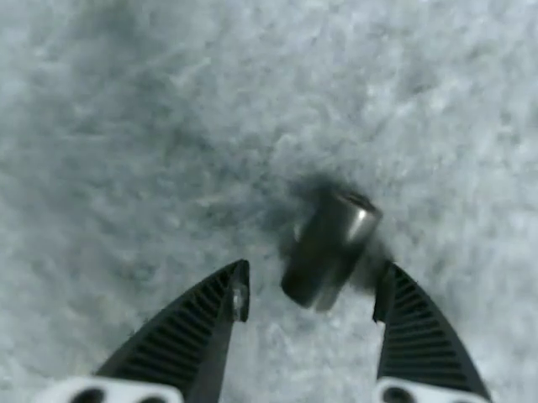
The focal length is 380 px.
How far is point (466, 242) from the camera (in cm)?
11.4
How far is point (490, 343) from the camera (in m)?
0.117
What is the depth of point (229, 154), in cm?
12.3
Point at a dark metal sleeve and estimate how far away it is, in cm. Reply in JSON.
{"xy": [328, 248], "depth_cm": 11.0}
